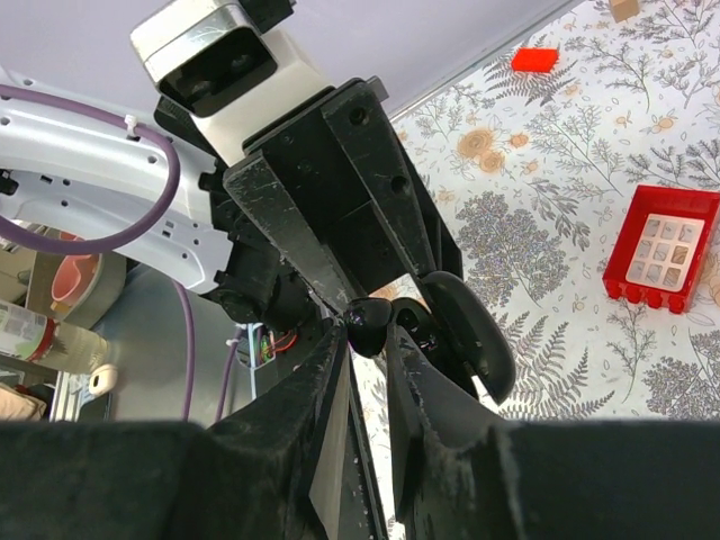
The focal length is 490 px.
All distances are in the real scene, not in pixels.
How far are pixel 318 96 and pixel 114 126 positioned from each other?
7.70 inches

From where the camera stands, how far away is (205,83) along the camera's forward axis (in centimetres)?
19.1

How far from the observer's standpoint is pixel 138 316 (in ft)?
2.724

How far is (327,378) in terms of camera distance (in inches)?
3.89

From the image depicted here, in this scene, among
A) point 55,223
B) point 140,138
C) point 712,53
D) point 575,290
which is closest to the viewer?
point 140,138

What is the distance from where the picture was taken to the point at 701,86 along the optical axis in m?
0.468

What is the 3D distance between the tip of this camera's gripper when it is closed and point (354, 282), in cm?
8.1

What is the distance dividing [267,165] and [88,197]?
0.288 meters

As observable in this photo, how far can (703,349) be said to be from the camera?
14.62 inches

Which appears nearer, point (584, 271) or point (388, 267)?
point (388, 267)

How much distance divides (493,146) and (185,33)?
1.533 ft

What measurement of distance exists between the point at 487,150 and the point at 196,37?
1.524ft

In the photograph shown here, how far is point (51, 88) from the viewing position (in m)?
0.342

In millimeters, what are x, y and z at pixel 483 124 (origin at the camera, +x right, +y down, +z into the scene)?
(153, -180, 601)

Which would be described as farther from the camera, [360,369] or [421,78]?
[421,78]

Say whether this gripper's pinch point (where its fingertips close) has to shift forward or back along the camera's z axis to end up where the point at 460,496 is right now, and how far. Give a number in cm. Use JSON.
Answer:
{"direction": "back", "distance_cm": 10.3}

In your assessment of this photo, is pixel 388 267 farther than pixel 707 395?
No

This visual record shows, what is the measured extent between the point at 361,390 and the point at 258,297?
0.490 ft

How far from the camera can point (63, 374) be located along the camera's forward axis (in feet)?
2.889

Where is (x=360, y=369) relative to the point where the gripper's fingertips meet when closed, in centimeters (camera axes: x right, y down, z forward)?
(-0.1, 9.0, 38.9)

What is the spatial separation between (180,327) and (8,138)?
0.467 metres

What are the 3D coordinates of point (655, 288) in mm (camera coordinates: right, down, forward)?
(237, 15, 383)

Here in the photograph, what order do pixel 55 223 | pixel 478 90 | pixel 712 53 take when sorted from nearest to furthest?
pixel 55 223 < pixel 712 53 < pixel 478 90

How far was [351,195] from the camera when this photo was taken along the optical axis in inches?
8.92

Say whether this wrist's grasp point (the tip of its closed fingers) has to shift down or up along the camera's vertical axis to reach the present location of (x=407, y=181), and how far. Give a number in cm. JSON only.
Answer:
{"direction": "up", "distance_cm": 5.6}

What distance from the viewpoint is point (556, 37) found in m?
0.600

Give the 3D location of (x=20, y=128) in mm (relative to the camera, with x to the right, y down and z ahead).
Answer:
(-220, -92, 319)
